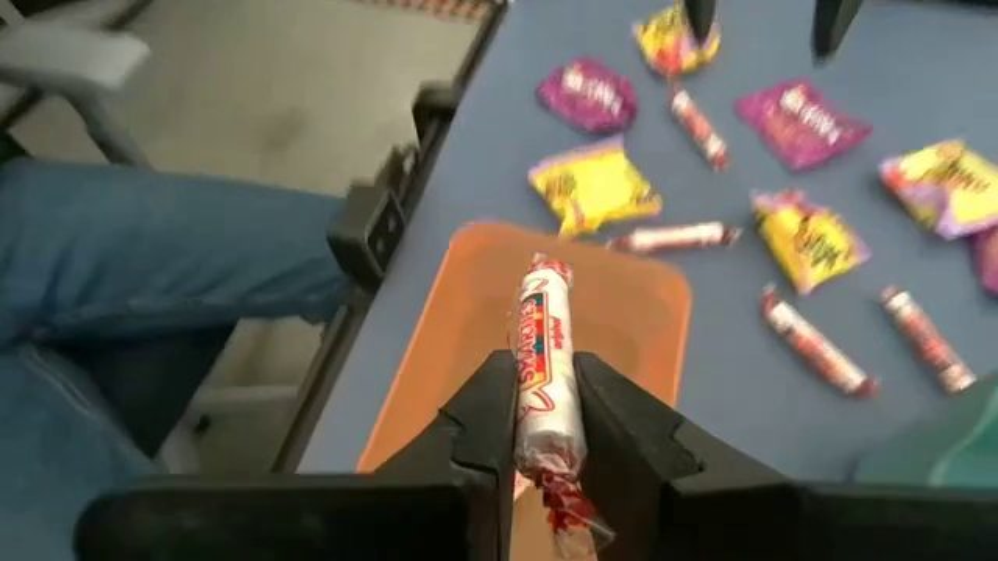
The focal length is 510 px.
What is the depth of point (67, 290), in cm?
53.3
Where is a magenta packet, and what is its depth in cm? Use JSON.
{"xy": [808, 133], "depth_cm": 39.2}
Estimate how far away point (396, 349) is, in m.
0.307
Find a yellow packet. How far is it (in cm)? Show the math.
Location: (590, 184)
Opposite edges: (548, 203), (640, 173)
Apparent size = √((640 - 548)² + (203 - 173)²) = 97 px
Physical size ≈ 6.9 cm
Distance = focal length × physical size / apparent size = 510 × 6.9 / 97 = 36.3 cm
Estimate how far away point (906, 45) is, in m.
0.448
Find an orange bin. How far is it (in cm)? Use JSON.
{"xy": [629, 289], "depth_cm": 27.8}
